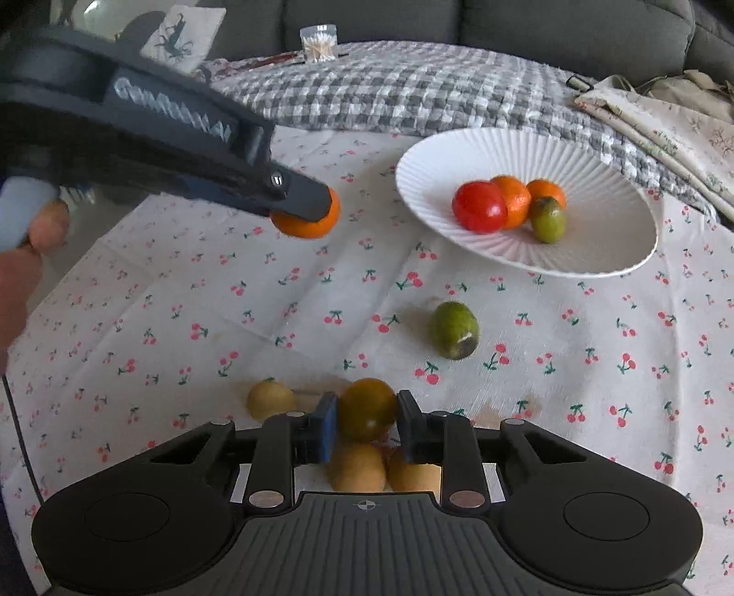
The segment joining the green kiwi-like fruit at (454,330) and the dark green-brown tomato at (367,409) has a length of 7 cm.
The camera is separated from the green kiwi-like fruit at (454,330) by 17 cm.
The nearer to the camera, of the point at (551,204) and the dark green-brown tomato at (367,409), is the dark green-brown tomato at (367,409).
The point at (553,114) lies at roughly 30 cm from the camera.
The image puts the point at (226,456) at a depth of 8 cm.
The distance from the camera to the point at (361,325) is 21 cm.
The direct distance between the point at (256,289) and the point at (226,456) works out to 18 cm.
